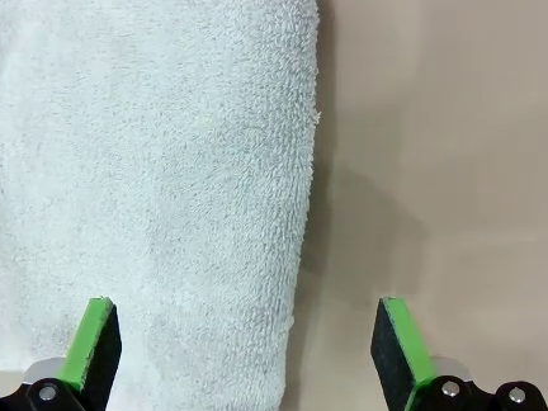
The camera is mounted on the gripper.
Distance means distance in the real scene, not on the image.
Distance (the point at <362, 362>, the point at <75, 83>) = 16.3 cm
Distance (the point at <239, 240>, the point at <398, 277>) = 5.9 cm
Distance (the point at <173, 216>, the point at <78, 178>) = 4.9 cm
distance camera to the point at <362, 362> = 17.5 cm
